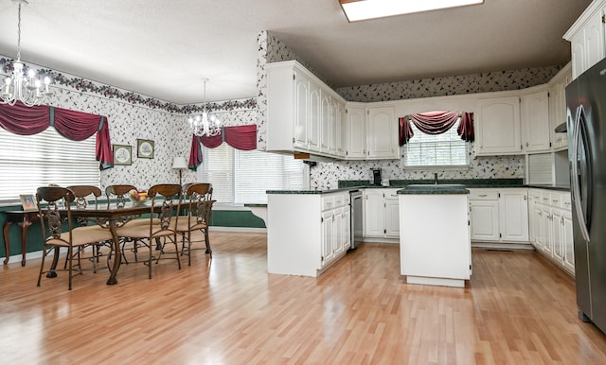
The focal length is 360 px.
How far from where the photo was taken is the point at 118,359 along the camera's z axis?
2.05 metres

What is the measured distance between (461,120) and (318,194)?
325 cm

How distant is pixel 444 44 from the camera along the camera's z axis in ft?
15.1

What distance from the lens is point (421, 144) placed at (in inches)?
241

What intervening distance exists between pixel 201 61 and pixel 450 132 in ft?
13.4

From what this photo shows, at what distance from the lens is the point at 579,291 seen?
8.34 feet

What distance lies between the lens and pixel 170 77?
230 inches

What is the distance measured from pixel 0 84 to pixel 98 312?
371cm

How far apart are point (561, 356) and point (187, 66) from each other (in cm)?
532

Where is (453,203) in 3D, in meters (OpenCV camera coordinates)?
(1.41, 0.20, 3.38)

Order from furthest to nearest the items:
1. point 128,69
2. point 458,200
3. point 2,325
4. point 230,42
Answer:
point 128,69, point 230,42, point 458,200, point 2,325

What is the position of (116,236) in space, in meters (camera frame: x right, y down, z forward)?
(-1.95, 0.57, 3.78)

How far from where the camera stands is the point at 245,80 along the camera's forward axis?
6145 millimetres

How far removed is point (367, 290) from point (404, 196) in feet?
3.20

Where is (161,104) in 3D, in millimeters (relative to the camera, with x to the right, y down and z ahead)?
(-2887, -1593, 7359)

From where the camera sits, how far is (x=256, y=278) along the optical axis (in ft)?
12.5

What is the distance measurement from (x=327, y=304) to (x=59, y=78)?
5191 millimetres

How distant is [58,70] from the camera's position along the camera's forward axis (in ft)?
17.5

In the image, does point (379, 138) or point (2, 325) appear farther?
point (379, 138)

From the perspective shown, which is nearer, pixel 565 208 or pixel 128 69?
pixel 565 208

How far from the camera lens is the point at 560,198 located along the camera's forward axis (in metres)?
3.70

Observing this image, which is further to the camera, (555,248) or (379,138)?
(379,138)

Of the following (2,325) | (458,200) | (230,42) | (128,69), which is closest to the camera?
(2,325)
